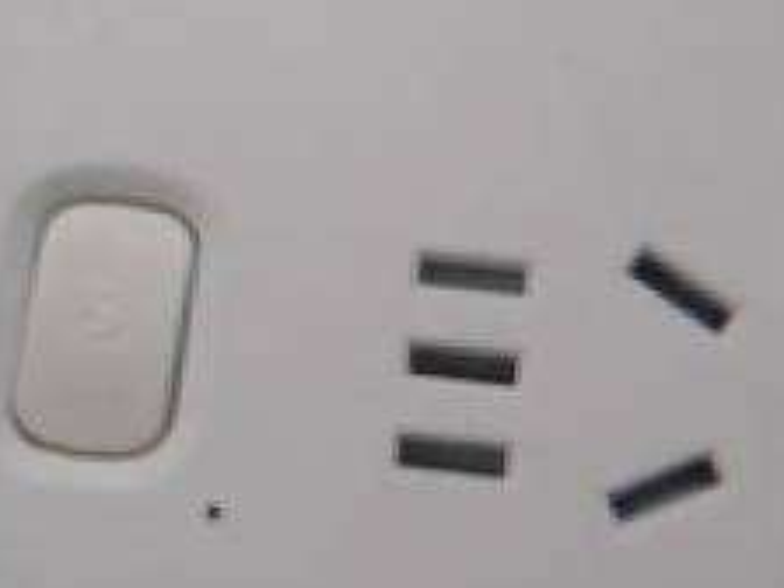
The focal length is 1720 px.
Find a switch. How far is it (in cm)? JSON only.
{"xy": [110, 309], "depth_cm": 11.2}
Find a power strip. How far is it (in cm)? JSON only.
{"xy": [379, 453], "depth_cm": 10.9}
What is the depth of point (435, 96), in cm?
11.4
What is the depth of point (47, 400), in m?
0.11
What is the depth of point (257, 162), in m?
0.11
